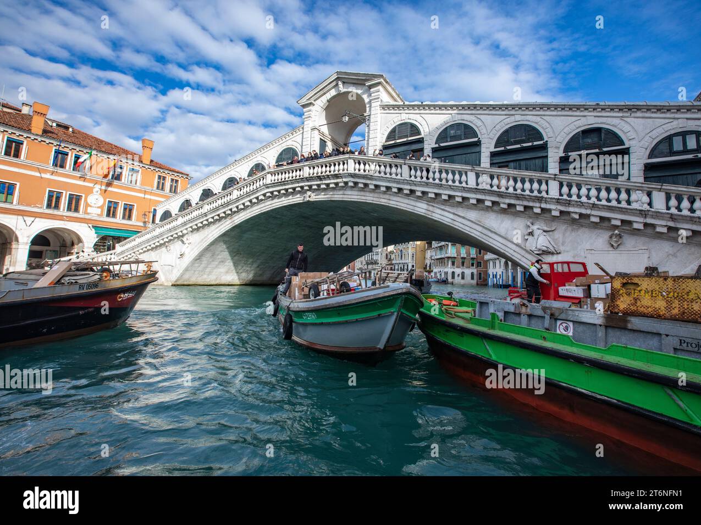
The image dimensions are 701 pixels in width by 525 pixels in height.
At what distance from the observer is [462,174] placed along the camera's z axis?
1239 centimetres

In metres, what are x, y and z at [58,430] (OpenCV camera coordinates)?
(-3.21, 1.84, 3.55)

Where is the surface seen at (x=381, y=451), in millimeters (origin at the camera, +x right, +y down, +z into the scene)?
(336, 2022, 3434)

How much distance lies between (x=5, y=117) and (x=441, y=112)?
2959cm

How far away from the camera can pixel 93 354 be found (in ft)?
20.8

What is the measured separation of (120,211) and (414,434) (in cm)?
3271

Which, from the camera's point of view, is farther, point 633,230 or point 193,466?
point 633,230

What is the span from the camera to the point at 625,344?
4.59 meters

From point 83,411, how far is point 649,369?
6527 millimetres

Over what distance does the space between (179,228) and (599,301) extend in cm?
2180

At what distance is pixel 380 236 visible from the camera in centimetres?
2264

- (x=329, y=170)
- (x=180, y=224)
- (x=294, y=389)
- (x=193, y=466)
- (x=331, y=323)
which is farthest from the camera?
(x=180, y=224)

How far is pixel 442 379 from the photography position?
5901 millimetres

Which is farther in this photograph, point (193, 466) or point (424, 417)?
point (424, 417)

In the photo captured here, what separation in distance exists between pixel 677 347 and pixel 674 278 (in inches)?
35.2

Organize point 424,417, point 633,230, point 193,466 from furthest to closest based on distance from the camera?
point 633,230 > point 424,417 > point 193,466

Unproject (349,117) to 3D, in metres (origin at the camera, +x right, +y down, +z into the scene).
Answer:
(-0.03, -9.89, 21.86)

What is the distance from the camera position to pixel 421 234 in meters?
20.9

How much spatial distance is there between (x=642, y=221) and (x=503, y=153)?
6.81 m

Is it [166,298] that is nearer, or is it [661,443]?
[661,443]

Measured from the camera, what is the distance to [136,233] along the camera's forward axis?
2909 centimetres

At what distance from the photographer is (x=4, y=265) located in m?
22.9

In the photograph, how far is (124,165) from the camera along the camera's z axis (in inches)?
1120
